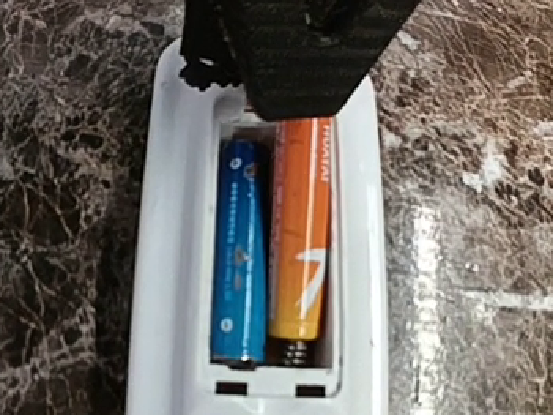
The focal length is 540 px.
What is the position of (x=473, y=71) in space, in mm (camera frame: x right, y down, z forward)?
(59, -41, 152)

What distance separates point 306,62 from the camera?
3.03 inches

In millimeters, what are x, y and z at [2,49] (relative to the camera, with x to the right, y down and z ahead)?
(-70, -43, 125)

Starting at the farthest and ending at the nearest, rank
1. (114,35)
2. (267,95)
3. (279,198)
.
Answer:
(114,35) > (279,198) > (267,95)

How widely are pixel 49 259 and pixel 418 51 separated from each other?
114mm

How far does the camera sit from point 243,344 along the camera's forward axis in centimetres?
8.9

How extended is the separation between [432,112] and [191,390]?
98 mm

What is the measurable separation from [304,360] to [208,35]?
5.7 centimetres

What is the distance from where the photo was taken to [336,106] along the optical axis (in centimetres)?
8.4

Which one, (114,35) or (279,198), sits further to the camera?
(114,35)

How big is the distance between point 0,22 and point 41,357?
90 mm

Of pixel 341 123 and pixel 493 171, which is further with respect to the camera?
pixel 493 171

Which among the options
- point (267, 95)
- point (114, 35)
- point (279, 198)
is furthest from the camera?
point (114, 35)

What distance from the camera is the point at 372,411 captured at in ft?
0.295

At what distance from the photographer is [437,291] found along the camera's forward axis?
0.402 ft

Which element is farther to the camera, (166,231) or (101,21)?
(101,21)

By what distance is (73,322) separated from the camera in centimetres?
10.3

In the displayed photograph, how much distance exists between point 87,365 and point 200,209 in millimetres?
40

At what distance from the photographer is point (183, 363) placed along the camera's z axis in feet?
0.284

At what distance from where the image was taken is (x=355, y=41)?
3.03 inches

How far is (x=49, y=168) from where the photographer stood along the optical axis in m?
0.115

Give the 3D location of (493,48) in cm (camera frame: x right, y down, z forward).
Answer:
(6.9, -5.2, 15.9)
